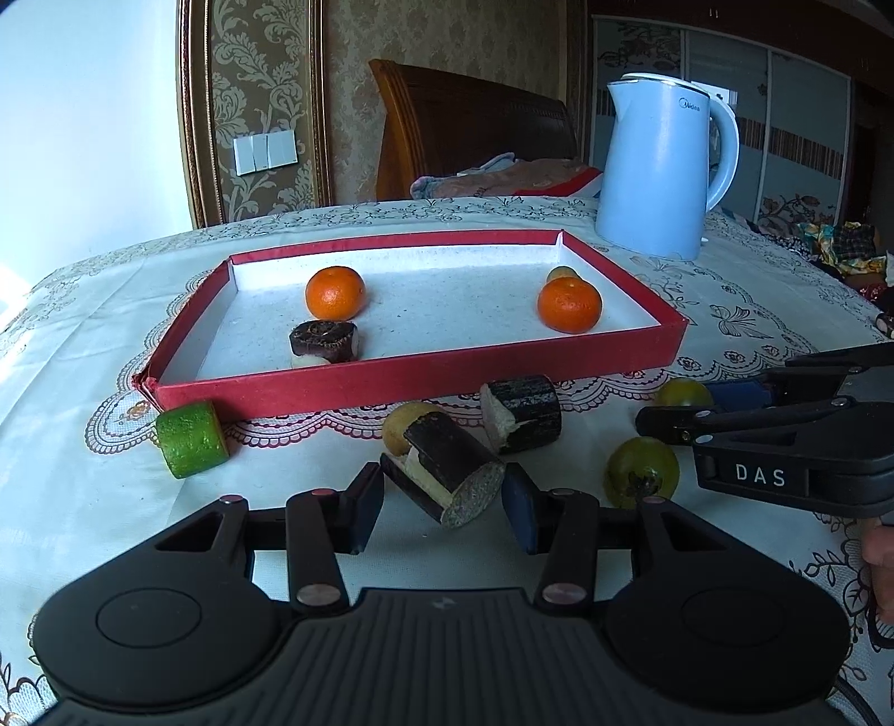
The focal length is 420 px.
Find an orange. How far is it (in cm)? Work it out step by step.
Location: (336, 291)
Edges: (305, 293), (365, 293)
Apparent span = 365 − 305 = 60 px
True span ≈ 4.2 cm
Depth = focal length × true span ÷ apparent span = 420 × 4.2 ÷ 60 = 29.4 cm
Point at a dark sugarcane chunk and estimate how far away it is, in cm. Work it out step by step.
Location: (519, 409)
Edges: (483, 420), (560, 408)
Apparent span = √((560 − 483)² + (420 − 408)²) = 78 px
True span ≈ 3.5 cm
Depth = focal length × true span ÷ apparent span = 420 × 3.5 ÷ 78 = 18.8 cm
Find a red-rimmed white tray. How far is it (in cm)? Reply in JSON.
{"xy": [448, 321], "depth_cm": 29.1}
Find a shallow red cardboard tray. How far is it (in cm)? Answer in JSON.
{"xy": [386, 379], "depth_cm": 20.3}
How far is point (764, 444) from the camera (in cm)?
10.1
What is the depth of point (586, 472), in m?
0.180
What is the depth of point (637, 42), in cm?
238.8
